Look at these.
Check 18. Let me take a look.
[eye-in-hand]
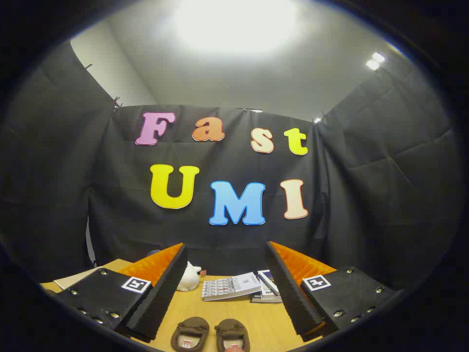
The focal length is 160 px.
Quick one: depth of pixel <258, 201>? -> around 102.3 centimetres
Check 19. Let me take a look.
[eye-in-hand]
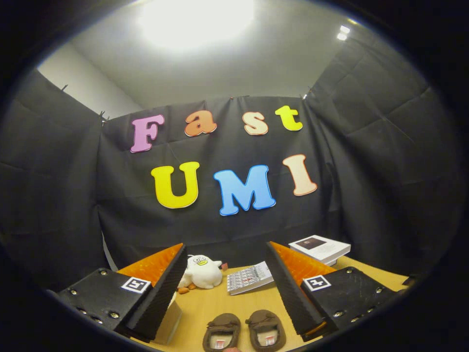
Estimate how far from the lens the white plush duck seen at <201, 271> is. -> around 55.0 centimetres
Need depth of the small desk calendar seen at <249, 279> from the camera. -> around 51.4 centimetres
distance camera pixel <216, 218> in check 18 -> around 95.7 centimetres
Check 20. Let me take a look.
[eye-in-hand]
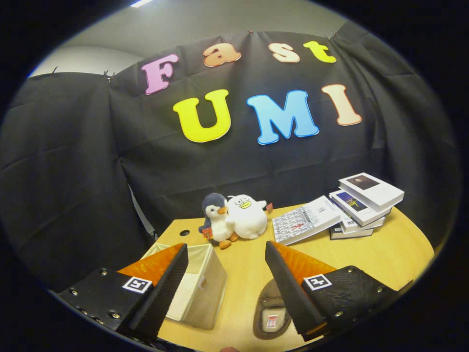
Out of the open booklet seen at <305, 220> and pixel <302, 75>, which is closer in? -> the open booklet seen at <305, 220>
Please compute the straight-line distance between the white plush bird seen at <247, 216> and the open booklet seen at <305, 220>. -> around 22.0 centimetres
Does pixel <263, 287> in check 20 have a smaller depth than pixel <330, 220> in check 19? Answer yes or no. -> yes
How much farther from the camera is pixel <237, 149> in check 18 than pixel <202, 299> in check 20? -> 88.7 centimetres
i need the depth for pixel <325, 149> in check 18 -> around 106.8 centimetres
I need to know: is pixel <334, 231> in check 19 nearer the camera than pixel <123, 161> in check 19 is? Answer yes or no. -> yes
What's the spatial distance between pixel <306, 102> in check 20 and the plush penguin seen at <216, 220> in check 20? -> around 82.7 centimetres
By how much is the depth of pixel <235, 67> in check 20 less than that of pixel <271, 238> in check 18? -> 21.5 centimetres
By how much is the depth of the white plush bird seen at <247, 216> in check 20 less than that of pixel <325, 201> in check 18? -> 39.1 centimetres
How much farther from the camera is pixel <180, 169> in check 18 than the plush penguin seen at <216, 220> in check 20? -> 45.4 centimetres
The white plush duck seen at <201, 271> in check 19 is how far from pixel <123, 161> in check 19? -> around 101.6 centimetres
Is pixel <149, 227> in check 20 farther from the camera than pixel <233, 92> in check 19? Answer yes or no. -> no
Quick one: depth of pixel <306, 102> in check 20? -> around 74.7 centimetres
